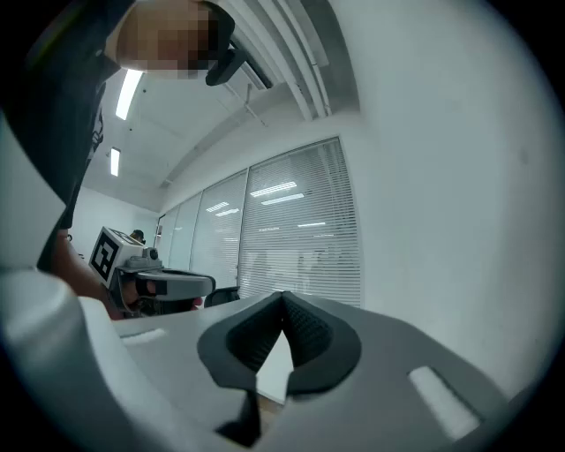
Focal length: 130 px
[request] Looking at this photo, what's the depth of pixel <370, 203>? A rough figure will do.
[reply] 87 cm
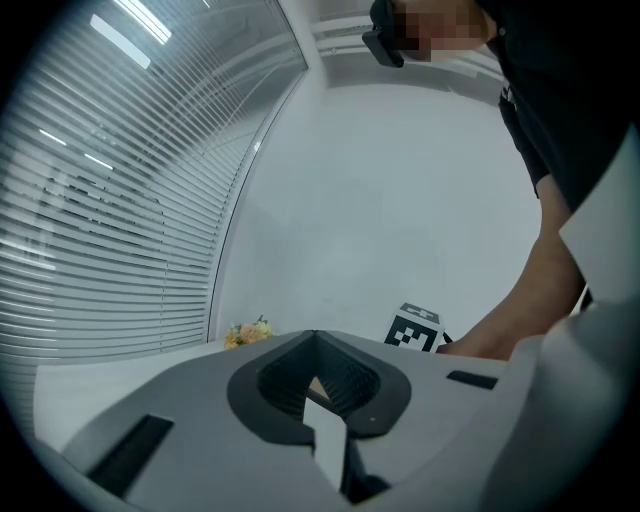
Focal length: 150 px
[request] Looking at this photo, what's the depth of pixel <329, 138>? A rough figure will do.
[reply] 78 cm
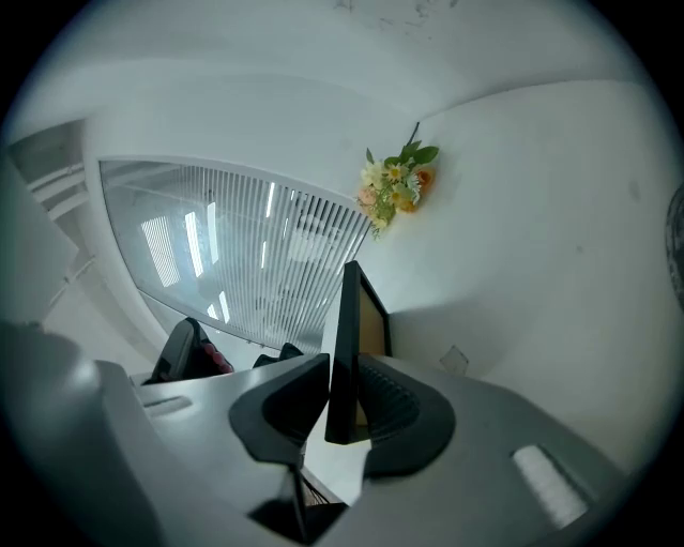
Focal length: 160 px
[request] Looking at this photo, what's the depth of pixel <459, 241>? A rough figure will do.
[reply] 15 cm
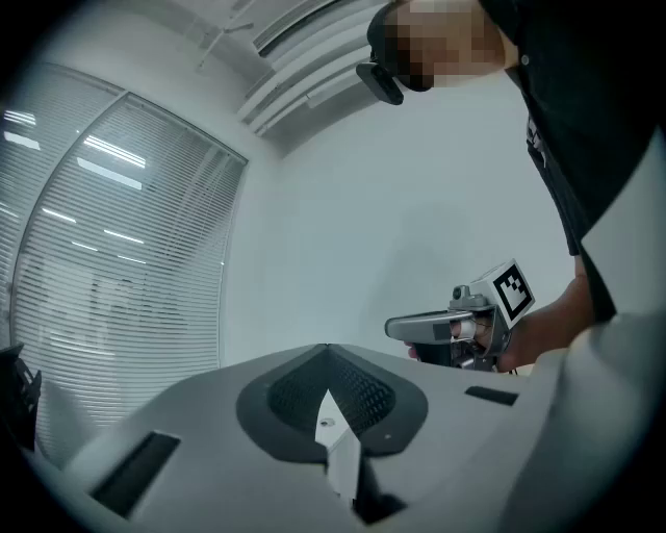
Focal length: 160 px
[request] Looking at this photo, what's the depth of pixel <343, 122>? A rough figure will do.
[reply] 100 cm
